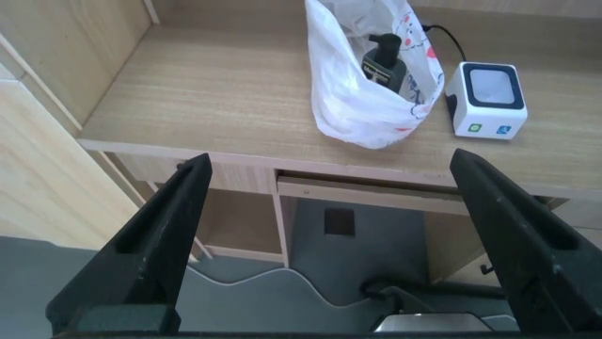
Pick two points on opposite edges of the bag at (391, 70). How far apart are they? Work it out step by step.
True size ≈ 19.1 cm
Endpoints: (312, 76), (440, 67)
Size in the image = √((440 - 312)² + (76 - 67)²) = 128 px
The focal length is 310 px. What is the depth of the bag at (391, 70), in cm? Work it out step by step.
Distance from the camera = focal length · true size / size in the image = 310 · 19.1 / 128 = 46.3 cm
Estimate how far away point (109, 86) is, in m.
0.566
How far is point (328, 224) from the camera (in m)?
1.192
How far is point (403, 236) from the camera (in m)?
1.162
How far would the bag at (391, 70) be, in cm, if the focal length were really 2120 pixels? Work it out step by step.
Distance from the camera = focal length · true size / size in the image = 2120 · 19.1 / 128 = 316.3 cm
